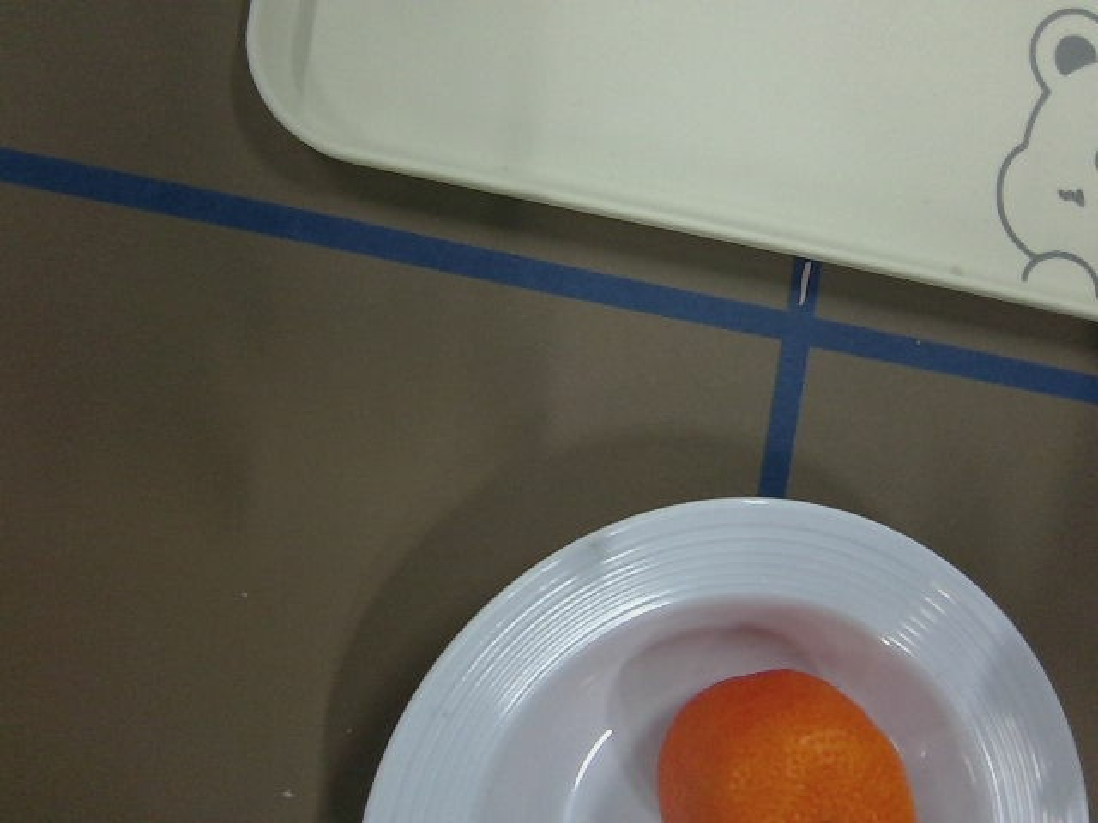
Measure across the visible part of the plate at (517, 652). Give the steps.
Physical size ≈ 17.7 cm
Opposite edges: (438, 660), (1037, 660)
Apparent size = 1037 - 438 = 599 px
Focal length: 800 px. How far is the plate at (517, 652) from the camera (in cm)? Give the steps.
Depth = focal length · physical size / apparent size = 800 · 17.7 / 599 = 23.6 cm
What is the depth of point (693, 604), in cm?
23.3
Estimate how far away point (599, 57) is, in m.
0.256
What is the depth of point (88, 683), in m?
0.238
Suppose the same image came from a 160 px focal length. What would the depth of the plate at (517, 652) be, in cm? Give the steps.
Depth = focal length · physical size / apparent size = 160 · 17.7 / 599 = 4.7 cm
